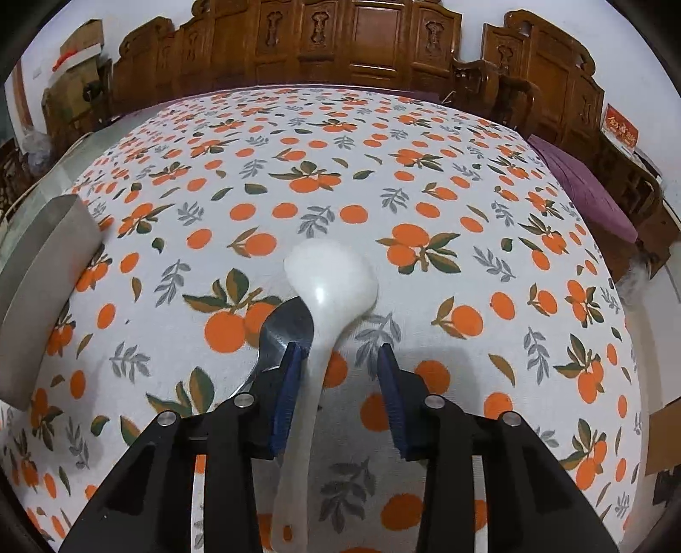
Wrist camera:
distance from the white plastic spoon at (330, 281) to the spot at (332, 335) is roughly 2.8 cm
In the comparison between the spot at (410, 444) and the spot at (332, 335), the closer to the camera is the spot at (410, 444).
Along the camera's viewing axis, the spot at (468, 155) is 27.5 cm out.
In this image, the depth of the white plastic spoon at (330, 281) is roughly 13.4 cm.
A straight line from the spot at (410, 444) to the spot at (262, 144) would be 30.9 cm long.
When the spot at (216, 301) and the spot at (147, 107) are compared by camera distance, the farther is the spot at (147, 107).
